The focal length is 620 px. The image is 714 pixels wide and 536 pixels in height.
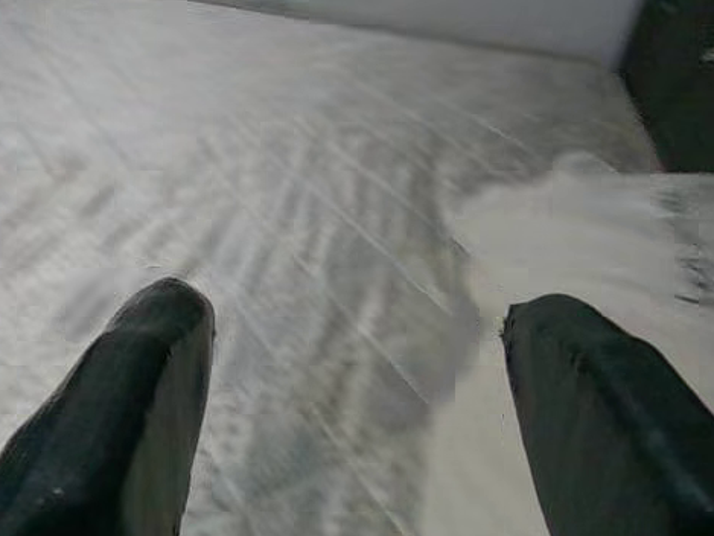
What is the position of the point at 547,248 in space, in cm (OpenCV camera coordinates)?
(15.3, -1.5, 51.4)

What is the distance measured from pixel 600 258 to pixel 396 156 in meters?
0.462

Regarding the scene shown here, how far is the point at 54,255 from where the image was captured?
633 mm

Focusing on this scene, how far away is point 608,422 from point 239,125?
0.896 metres

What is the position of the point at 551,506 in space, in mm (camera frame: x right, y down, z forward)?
(27, 33, 88)

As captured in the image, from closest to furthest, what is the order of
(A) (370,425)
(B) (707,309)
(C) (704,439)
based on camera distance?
(C) (704,439)
(B) (707,309)
(A) (370,425)

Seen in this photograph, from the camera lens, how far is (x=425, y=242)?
0.739 metres

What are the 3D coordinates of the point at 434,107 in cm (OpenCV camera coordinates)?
(12.8, -26.7, 104.8)

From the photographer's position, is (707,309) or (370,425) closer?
(707,309)

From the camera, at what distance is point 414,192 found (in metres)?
0.825

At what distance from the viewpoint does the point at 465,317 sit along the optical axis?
510 millimetres

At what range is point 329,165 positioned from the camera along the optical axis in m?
0.856

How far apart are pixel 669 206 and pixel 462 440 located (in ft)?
0.922

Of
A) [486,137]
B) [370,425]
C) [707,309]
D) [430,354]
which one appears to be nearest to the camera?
[707,309]

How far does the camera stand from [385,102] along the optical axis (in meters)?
1.038

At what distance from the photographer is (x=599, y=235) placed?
50.7cm

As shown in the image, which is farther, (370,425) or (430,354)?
(430,354)

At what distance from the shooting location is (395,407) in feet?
1.773

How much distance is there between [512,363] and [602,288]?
37.2 centimetres

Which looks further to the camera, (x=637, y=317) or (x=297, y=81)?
(x=297, y=81)

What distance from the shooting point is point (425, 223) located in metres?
0.770

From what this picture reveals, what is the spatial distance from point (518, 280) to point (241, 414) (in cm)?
24.9

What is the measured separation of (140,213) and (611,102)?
2.794 ft
